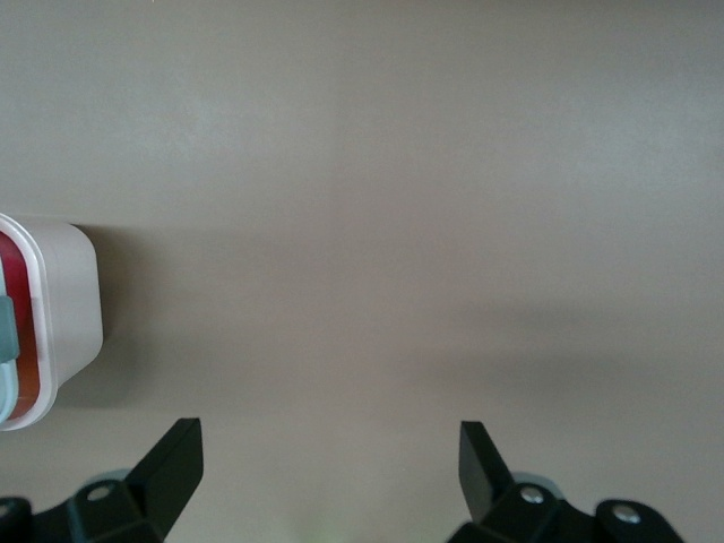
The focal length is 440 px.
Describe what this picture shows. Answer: Two black gripper fingers reach in from the bottom over a plain greyish surface, with a white plastic container with red and pale blue parts partly in view at the left edge.
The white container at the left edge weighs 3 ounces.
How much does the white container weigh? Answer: 3 ounces
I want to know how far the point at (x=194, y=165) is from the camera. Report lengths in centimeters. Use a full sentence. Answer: The depth of the point at (x=194, y=165) is 55 cm.
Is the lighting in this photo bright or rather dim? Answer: The lighting is rather dim, with soft shadows on the surface.
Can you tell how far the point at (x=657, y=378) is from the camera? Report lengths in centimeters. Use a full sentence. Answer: The point at (x=657, y=378) has a depth from the camera of 60 cm.
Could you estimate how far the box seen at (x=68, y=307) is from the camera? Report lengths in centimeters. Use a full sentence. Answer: The scene depth at the box seen at (x=68, y=307) is 49 cm.
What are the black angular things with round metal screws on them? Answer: They are the fingers of the gripper.
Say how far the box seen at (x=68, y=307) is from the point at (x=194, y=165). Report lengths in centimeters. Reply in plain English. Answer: Straight-line distance, the box seen at (x=68, y=307) to the point at (x=194, y=165): 22 cm.
